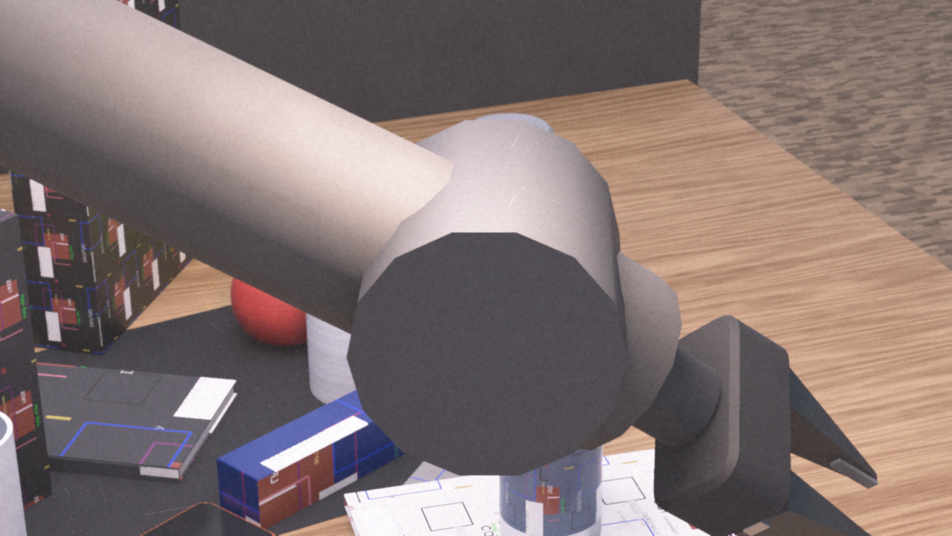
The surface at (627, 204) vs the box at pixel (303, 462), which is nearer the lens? The box at pixel (303, 462)
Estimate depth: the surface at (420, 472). Approximately 1.27 m
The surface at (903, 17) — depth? Approximately 4.35 m
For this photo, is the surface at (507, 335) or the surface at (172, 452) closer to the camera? The surface at (507, 335)
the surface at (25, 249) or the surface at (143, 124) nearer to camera The surface at (143, 124)
